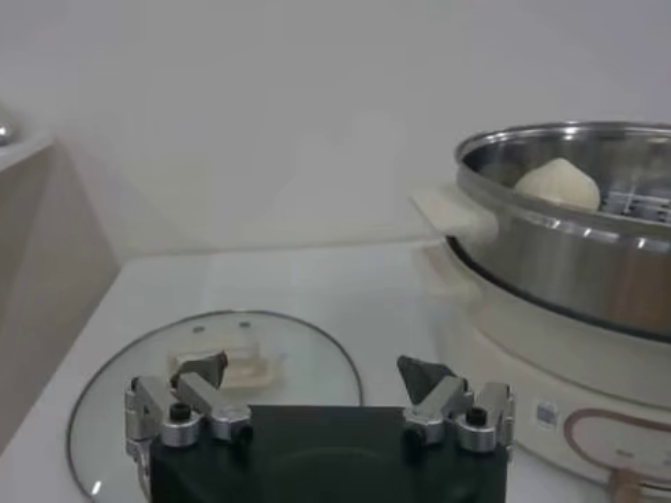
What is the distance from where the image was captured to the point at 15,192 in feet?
2.12

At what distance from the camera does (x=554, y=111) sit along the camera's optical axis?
0.68 m

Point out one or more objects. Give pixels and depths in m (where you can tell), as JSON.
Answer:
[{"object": "steamer", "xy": [597, 282], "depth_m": 0.286}, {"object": "glass cover", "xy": [304, 366]}]

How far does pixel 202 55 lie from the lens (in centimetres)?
59.4

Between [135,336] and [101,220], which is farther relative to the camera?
[101,220]

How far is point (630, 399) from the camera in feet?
1.02

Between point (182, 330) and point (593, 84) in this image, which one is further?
point (593, 84)

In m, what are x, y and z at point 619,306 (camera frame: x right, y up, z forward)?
(0.171, -0.033, 0.284)

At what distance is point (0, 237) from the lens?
0.68 m

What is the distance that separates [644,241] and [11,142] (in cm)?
67.7

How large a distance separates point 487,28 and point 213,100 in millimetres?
384

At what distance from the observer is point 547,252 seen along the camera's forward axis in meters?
0.30

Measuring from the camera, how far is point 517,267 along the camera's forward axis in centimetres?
32.3

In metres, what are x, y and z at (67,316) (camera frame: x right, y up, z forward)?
(-0.470, -0.114, 0.749)

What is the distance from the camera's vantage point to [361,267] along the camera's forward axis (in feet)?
2.19

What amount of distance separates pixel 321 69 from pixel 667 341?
19.85 inches

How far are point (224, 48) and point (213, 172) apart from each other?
17.5 cm

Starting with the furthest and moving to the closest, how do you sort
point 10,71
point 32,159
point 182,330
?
point 32,159 → point 10,71 → point 182,330
